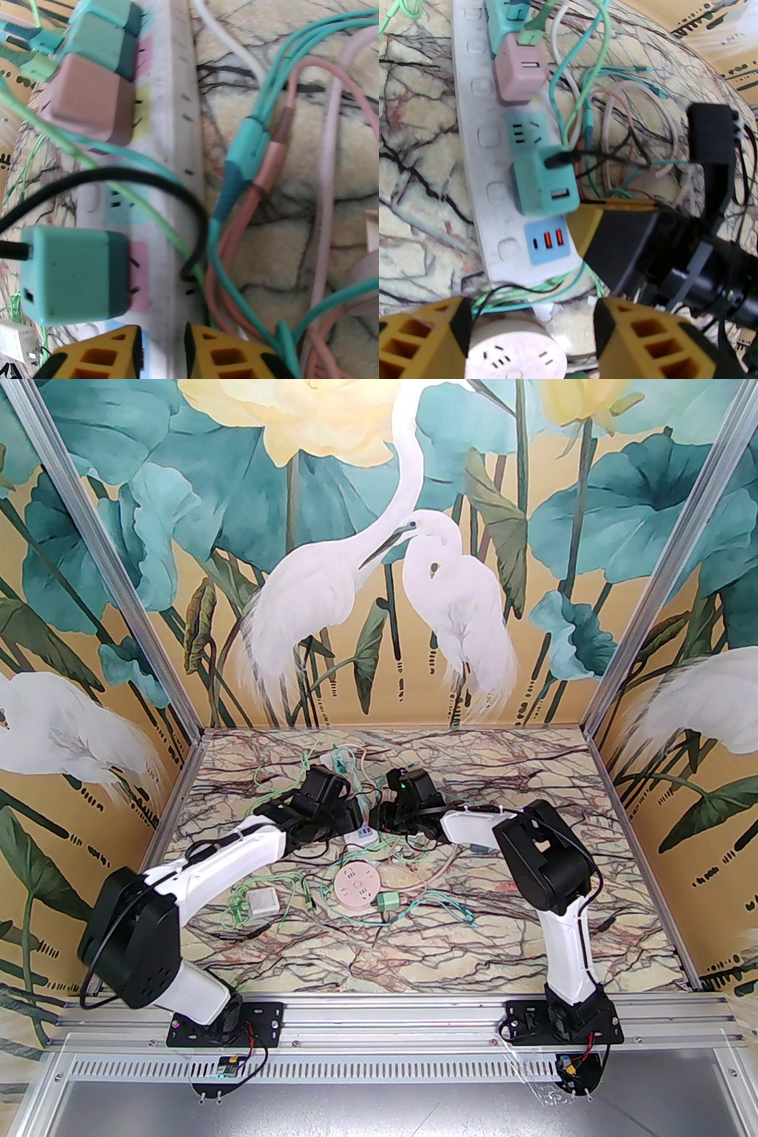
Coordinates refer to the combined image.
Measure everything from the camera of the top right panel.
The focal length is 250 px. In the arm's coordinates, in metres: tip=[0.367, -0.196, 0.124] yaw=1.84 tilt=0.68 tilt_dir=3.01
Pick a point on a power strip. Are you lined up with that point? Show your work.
Power strip: at (472, 112)
Going straight down, the gripper lands at: (485, 265)
Error right in the picture ~ -0.014 m
Error up in the picture ~ 0.112 m
Picture right, in the arm's axes = (cos(yaw), sin(yaw)) = (cos(1.84), sin(1.84)) = (-0.266, 0.964)
Picture up, in the arm's axes = (-sin(yaw), cos(yaw)) = (-0.964, -0.266)
Move = error right * picture right + error up * picture up = -0.014 * (-0.266, 0.964) + 0.112 * (-0.964, -0.266) = (-0.104, -0.043) m
Target = tip + move = (0.367, -0.196) + (-0.104, -0.043) = (0.263, -0.239) m
Distance to move = sqrt((-0.104)**2 + (-0.043)**2) = 0.113 m
Lined up (within 0.02 m)? 0.113 >= 0.02, so no
